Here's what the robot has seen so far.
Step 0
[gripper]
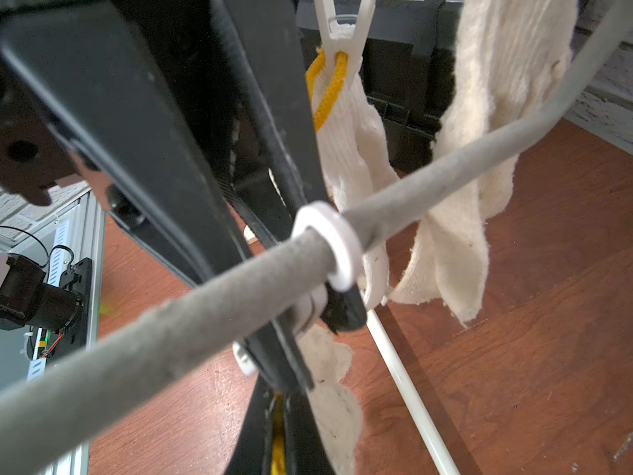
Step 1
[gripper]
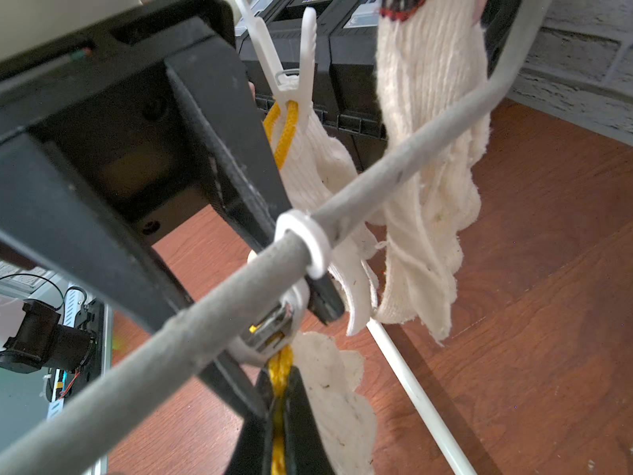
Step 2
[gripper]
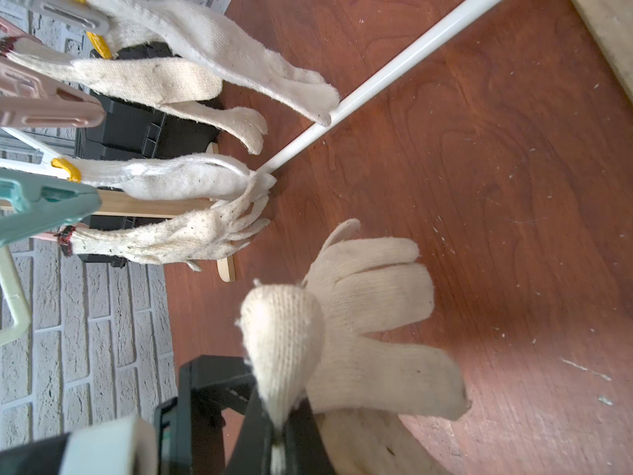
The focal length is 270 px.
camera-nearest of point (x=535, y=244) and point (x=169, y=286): point (x=535, y=244)
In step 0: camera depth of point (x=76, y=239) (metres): 0.512
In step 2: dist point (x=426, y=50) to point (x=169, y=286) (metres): 0.624
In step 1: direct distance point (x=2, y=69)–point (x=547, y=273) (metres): 0.362
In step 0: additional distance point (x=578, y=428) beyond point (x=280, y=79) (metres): 0.172
